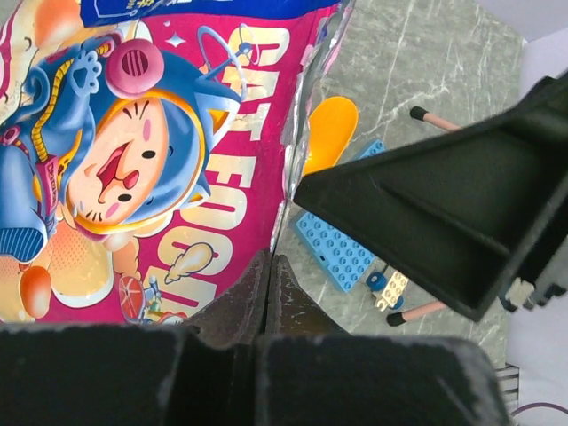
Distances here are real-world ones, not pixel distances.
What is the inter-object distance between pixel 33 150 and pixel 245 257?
119 mm

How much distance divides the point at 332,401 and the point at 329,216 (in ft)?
0.38

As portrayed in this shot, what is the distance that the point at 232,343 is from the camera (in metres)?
0.07

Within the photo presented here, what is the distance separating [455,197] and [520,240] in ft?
0.08

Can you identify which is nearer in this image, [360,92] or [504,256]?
[504,256]

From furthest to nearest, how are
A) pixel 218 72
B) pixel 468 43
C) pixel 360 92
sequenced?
pixel 468 43 > pixel 360 92 > pixel 218 72

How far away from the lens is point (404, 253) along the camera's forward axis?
0.13m

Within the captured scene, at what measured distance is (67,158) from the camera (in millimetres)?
180

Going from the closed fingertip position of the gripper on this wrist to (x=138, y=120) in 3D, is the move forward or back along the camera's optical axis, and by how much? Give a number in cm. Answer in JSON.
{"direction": "forward", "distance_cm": 2.2}

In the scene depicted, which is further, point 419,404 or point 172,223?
point 172,223

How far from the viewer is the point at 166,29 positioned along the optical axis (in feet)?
0.55

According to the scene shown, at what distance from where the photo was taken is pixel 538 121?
0.369 ft

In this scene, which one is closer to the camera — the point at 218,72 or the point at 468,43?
the point at 218,72

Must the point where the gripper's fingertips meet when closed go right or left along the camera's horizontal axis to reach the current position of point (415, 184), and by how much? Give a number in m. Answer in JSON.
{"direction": "right", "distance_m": 0.050}

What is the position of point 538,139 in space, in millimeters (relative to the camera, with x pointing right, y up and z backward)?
(78, 23, -116)

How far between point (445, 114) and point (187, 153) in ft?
2.04

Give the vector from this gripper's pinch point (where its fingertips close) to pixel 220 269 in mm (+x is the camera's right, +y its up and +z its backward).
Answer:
(-23, -5, -14)

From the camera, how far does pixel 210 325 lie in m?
0.08

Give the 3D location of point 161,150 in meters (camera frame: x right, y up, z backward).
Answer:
(-0.054, 0.028, -0.170)

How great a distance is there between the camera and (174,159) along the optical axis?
0.553 feet

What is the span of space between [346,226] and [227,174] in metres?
0.06

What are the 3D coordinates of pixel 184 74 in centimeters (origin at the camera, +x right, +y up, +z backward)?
(-4.3, 6.1, -16.7)

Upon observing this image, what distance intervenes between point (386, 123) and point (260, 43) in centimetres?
47.2

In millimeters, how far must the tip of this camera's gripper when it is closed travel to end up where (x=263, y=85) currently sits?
74

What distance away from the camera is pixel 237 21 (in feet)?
0.54

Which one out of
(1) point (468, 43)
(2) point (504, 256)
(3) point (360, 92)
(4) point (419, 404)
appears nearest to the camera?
(4) point (419, 404)

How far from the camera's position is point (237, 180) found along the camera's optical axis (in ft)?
0.54
